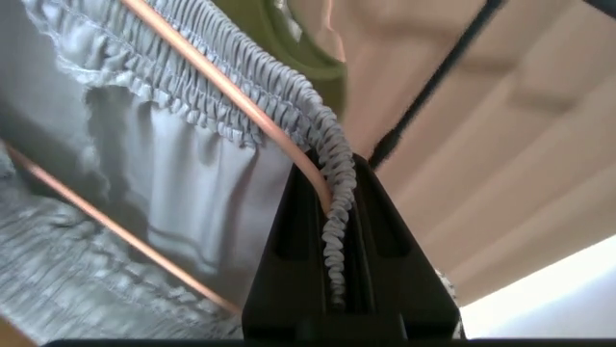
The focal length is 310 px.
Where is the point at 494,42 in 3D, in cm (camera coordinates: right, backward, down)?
(37.7, -62.0, -26.4)

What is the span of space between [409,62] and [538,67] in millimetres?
264

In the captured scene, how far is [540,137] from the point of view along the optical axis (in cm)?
73.7

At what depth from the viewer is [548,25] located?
1.938 feet

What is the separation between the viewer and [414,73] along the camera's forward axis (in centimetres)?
67.8

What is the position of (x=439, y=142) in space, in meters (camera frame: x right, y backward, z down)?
(0.341, -0.799, -0.083)

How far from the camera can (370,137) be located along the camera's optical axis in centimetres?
80.7

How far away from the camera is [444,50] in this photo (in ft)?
2.074

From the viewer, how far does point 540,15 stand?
583mm

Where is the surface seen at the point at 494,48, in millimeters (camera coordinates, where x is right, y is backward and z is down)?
(383, -629, -256)

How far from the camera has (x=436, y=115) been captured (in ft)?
2.467

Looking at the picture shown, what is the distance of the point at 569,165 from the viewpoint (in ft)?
2.472

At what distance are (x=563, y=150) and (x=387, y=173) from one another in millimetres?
417

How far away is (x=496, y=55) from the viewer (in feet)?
2.079
